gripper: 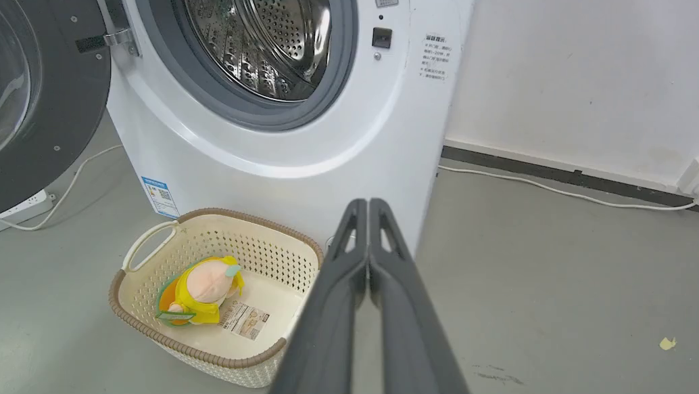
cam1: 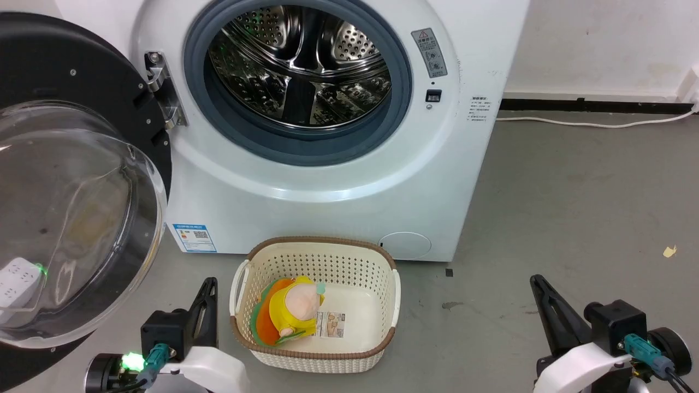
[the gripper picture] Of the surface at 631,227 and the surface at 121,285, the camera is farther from the surface at 631,227.
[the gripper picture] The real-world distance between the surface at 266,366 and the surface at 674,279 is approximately 879 millimeters.
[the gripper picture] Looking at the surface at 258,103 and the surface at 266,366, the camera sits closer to the surface at 266,366.
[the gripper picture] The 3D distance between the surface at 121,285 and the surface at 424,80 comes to 531 millimeters.
